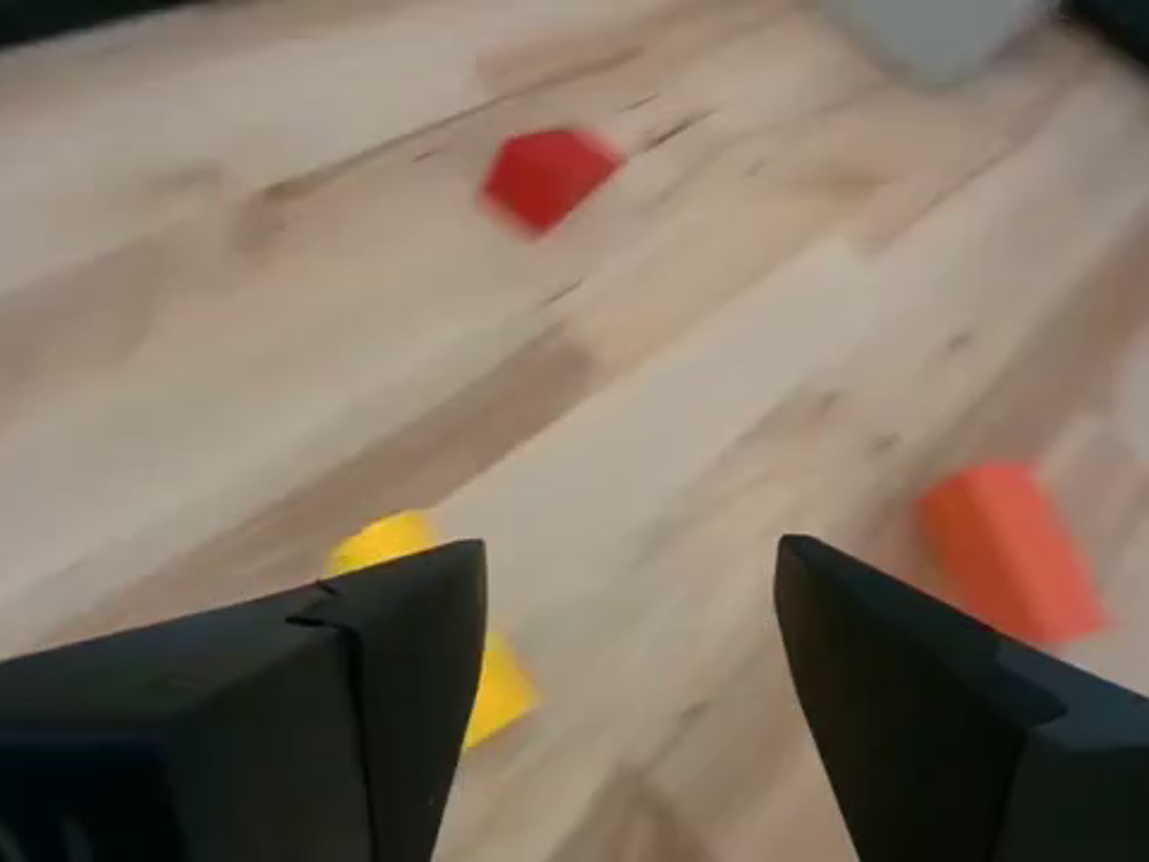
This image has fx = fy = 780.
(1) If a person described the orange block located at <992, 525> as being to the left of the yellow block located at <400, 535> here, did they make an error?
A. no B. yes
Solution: B. yes
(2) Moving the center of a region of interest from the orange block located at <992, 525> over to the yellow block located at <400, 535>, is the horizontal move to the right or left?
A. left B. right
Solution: A. left
